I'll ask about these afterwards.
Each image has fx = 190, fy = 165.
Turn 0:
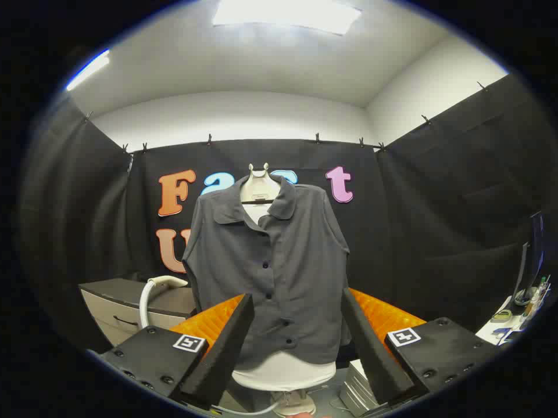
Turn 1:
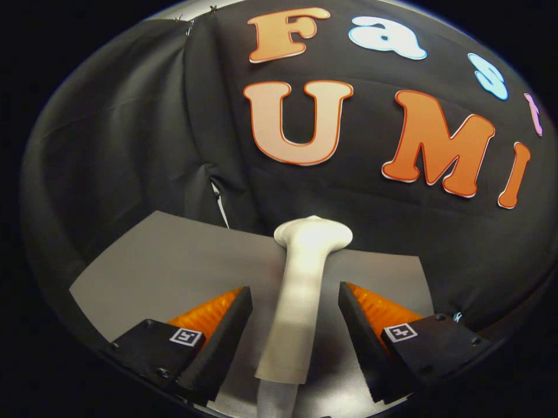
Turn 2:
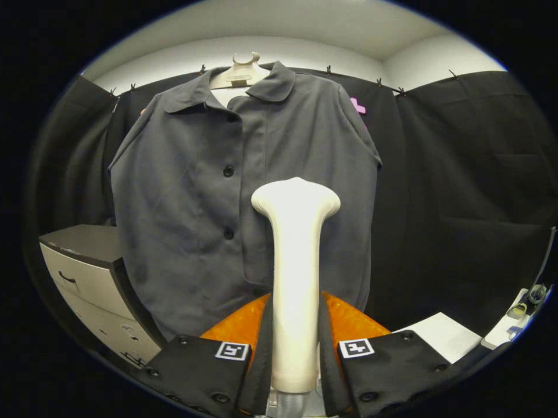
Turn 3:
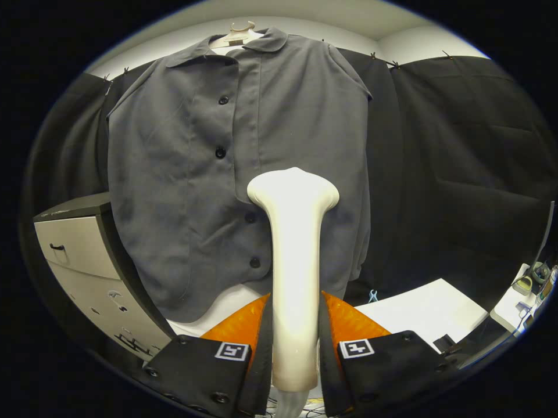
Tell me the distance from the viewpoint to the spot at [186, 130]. 228mm
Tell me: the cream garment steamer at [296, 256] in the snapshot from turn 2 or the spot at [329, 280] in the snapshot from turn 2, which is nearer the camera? The cream garment steamer at [296, 256] in the snapshot from turn 2
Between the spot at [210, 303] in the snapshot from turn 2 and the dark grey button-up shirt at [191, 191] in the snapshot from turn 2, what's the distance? 193mm
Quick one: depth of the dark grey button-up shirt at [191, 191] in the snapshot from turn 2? 251mm
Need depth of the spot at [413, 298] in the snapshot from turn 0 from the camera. 873mm
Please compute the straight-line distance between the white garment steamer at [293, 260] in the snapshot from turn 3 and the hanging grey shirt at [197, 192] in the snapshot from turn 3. 177mm
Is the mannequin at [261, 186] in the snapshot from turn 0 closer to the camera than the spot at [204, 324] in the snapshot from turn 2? No
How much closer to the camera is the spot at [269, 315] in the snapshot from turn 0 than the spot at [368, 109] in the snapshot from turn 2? 501mm
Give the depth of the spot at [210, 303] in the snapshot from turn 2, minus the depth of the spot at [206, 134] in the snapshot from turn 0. -1091mm
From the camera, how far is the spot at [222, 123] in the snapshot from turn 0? 1395mm
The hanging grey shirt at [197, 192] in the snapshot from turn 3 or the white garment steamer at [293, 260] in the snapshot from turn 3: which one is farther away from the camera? The hanging grey shirt
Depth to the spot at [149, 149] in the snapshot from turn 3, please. 223mm
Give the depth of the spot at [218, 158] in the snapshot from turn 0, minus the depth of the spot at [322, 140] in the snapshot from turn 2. 968mm
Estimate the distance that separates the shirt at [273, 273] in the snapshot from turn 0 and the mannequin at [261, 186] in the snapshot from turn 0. 292mm
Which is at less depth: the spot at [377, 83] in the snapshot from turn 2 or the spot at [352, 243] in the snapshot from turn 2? The spot at [352, 243] in the snapshot from turn 2
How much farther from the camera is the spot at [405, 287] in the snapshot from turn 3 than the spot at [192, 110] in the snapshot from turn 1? 380mm
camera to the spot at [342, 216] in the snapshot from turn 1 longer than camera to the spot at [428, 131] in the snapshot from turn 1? Yes
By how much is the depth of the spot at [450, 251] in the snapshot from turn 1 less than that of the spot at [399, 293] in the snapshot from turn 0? 474mm
